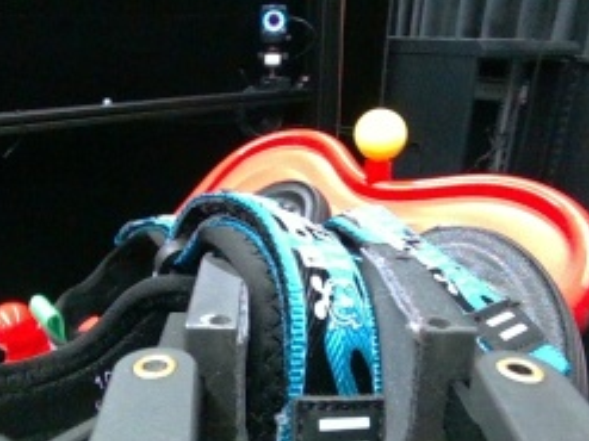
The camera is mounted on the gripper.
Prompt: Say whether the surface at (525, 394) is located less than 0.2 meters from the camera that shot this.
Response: yes

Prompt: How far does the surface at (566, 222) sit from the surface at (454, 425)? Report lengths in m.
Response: I'd say 0.233 meters.

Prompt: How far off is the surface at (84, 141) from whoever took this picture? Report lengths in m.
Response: About 1.222 meters.

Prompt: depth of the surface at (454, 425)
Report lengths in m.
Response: It's roughly 0.073 meters from the lens.

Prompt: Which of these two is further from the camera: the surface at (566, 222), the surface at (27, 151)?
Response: The surface at (27, 151).

